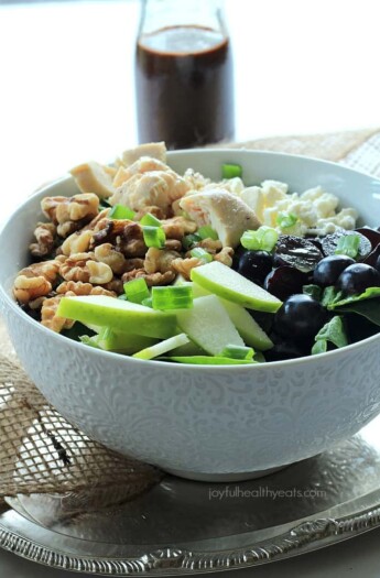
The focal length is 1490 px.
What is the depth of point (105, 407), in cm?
61.8
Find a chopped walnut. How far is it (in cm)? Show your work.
Pixel: (82, 289)
Edges: (57, 287), (115, 293)
Apparent size = sqrt((115 - 57)^2 + (293 - 287)^2) = 58 px
Actual size: about 2.6 cm
Distance = focal length * actual size / apparent size = 1490 * 2.6 / 58 = 66.8 cm
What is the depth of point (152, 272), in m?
0.672
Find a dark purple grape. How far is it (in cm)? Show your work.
Pixel: (300, 317)
Edges: (274, 323), (327, 312)
Apparent size = sqrt((327 - 274)^2 + (323 - 312)^2) = 54 px
Actual size: about 2.3 cm
Distance = focal length * actual size / apparent size = 1490 * 2.3 / 54 = 63.5 cm
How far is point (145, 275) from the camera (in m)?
0.669
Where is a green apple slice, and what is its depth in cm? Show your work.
Pixel: (118, 315)
Edges: (60, 304), (175, 326)
Apparent size = sqrt((175 - 60)^2 + (326 - 304)^2) = 117 px
Actual size: about 4.9 cm
Distance = focal length * actual size / apparent size = 1490 * 4.9 / 117 = 62.4 cm
